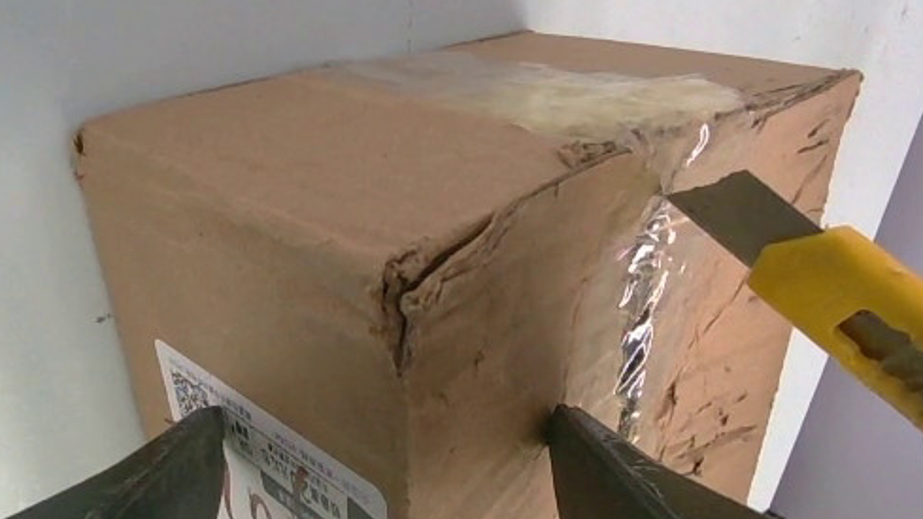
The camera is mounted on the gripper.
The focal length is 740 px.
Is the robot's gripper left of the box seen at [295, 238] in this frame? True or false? false
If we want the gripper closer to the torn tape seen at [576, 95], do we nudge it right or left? right
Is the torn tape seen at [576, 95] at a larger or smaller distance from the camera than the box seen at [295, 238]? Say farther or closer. farther
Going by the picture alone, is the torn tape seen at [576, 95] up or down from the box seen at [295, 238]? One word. up
